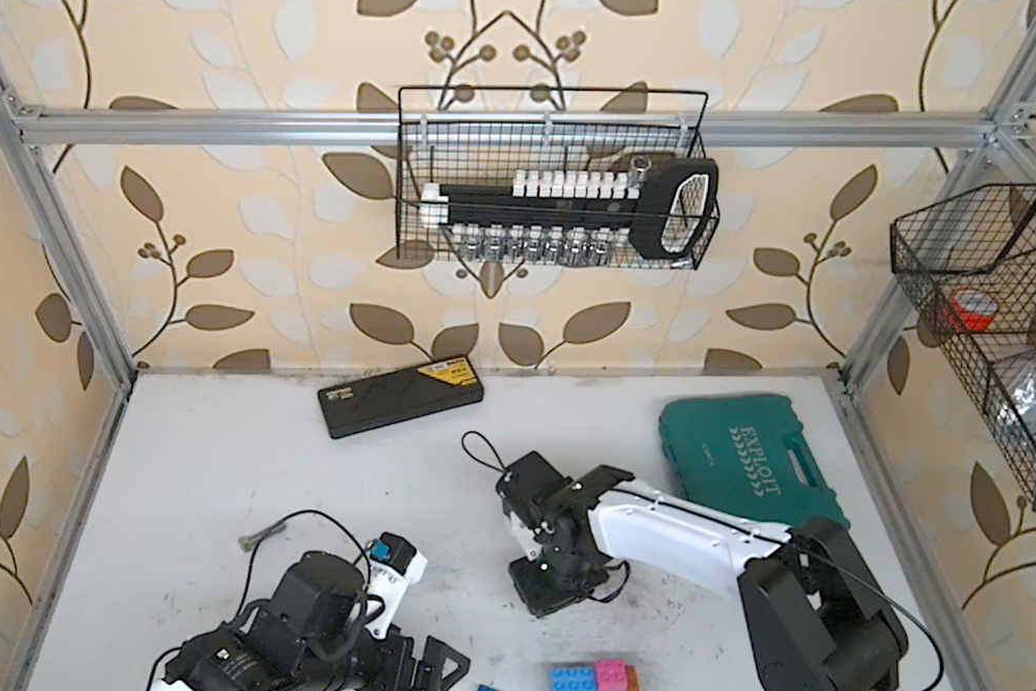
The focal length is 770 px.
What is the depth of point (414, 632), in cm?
95.4
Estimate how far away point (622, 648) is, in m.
0.941
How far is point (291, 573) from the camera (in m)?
0.603
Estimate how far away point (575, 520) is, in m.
0.718
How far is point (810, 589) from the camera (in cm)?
58.0
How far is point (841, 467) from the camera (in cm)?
111.4
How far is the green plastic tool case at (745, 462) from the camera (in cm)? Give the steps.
True size ≈ 21.8 cm
Opposite edges: (666, 462), (824, 462)
Size in the image = 824 - 666 = 158 px
Distance from the camera = focal length × true size / size in the image = 770 × 21.8 / 158 = 106.2 cm
